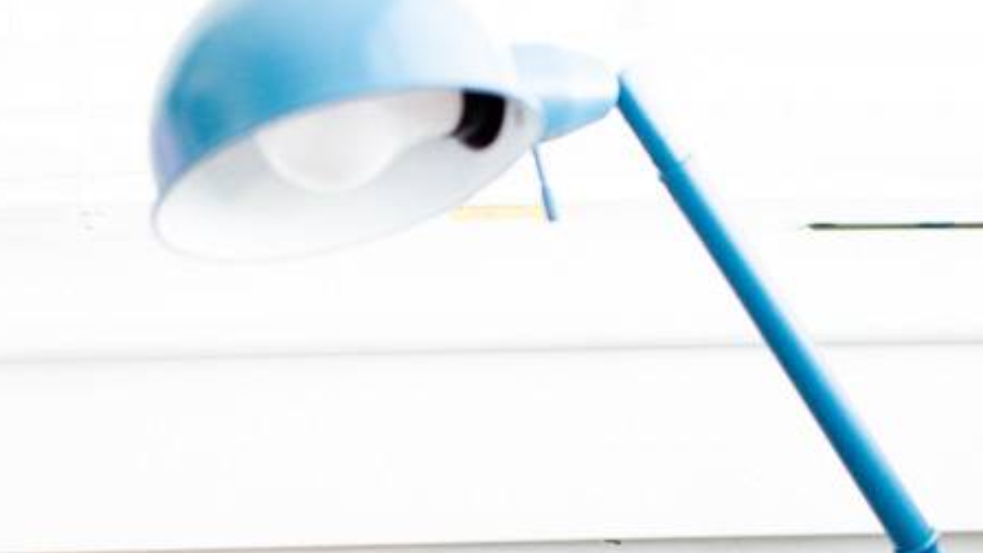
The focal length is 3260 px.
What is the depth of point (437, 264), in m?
1.637
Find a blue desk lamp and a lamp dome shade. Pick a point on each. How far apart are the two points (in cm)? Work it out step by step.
Blue desk lamp: at (407, 152), depth: about 134.8 cm
Lamp dome shade: at (328, 108), depth: about 125.5 cm
Offset across the image: about 2.9 cm
Depth offset = 134.8 - 125.5 = 9.3 cm
Total distance = sqrt(offset across the image^2 + depth offset^2) = sqrt(2.9^2 + 9.3^2) = 9.7 cm
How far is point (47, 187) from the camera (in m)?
1.675
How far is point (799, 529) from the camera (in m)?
1.634
